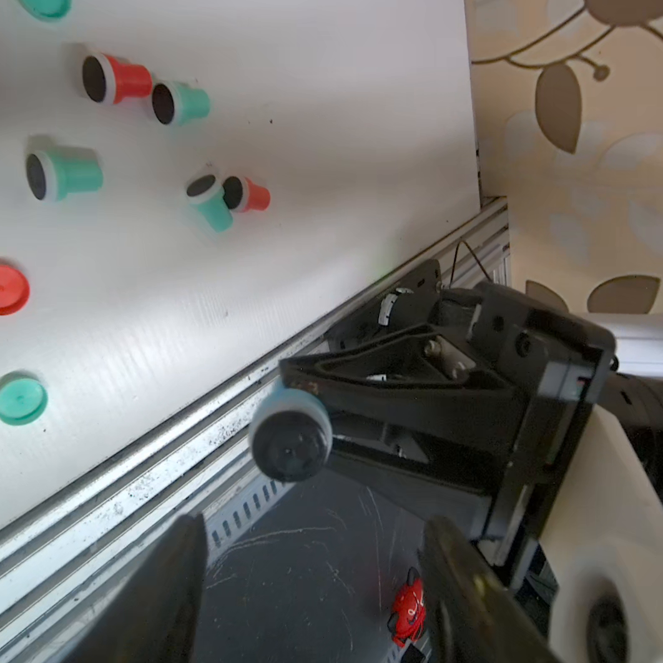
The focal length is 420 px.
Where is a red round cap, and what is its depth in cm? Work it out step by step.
Pixel: (2, 287)
Opposite edges: (0, 265), (0, 314)
Apparent span = 314 - 265 = 49 px
Physical span ≈ 2.7 cm
Depth = focal length × physical span / apparent span = 420 × 2.7 / 49 = 23.1 cm
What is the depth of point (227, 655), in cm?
37.4
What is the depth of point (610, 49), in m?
0.496
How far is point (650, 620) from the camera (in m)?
0.081
